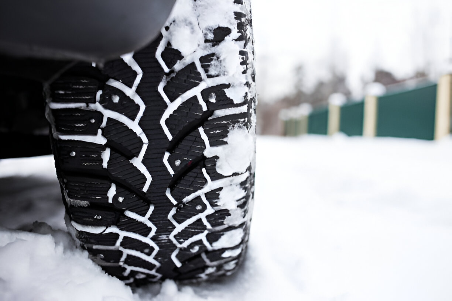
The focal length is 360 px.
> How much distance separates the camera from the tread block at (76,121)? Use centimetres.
It's about 37.5 cm away.
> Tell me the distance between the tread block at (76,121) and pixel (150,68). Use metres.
Roughly 0.094 m.
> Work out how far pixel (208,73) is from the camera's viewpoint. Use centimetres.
38.4 cm, roughly.
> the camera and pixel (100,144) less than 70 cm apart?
yes
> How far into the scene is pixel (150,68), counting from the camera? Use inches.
14.8 in, roughly.
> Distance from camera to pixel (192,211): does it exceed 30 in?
no
